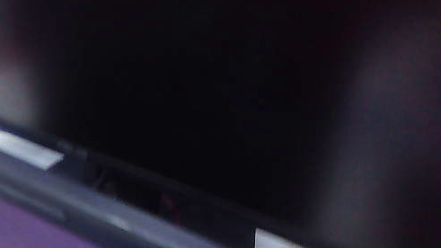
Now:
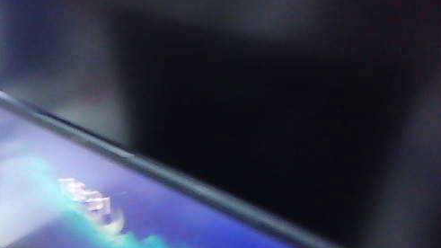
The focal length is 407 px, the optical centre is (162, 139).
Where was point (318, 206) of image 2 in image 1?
[244, 171]
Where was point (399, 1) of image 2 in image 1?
out of view
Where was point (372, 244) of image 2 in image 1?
[321, 221]
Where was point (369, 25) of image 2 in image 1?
out of view
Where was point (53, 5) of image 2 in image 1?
out of view
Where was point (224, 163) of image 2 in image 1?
[116, 120]
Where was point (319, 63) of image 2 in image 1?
out of view
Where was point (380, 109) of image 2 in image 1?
out of view
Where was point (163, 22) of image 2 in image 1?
out of view
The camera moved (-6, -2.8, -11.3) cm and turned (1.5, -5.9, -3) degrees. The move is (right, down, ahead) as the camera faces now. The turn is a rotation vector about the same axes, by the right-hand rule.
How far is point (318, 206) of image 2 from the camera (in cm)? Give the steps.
Match in image 1: (244, 171)
Lens distortion: small
Without the rotation = (244, 171) rotated by (-1.5, 5.9, 3) degrees = (287, 188)
Disparity in x = 287 - 318 = -31 px
Pixels from centre = 287 - 162 = 125 px
Depth = (focal length * move right - pixels from centre * move ahead) / disparity = (407 * (-6) - 125 * (-11.3)) / (-31) = (-2442 - (-1412.5)) / (-31) = -1029.5 / (-31) = 33.2 cm
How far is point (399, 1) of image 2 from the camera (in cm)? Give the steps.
Match in image 1: out of view, so can't triangulate
Depth ~ 22.5 cm
